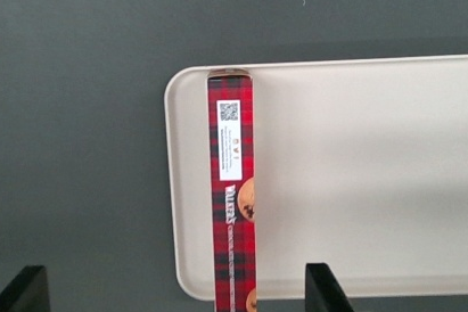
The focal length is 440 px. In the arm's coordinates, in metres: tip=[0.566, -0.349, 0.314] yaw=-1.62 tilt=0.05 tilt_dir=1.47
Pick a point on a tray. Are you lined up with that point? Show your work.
Tray: at (393, 161)
Going straight down, the gripper lands at: (207, 128)
Offset right in the picture ≈ 0.190 m
Offset up in the picture ≈ -0.035 m
Picture right, in the arm's axes = (cos(yaw), sin(yaw)) = (cos(-1.62), sin(-1.62)) = (-0.049, -0.999)
Picture up, in the arm's axes = (-sin(yaw), cos(yaw)) = (0.999, -0.049)
Move = offset right × picture right + offset up × picture up = 0.190 × (-0.049, -0.999) + (-0.035) × (0.999, -0.049) = (-0.044, -0.188) m
New position = tip + move = (0.566, -0.349) + (-0.044, -0.188) = (0.522, -0.537) m
Distance to move = √((-0.044)² + (-0.188)²) = 0.193 m
Lined up (within 0.02 m)? 0.193 ≥ 0.02, so no
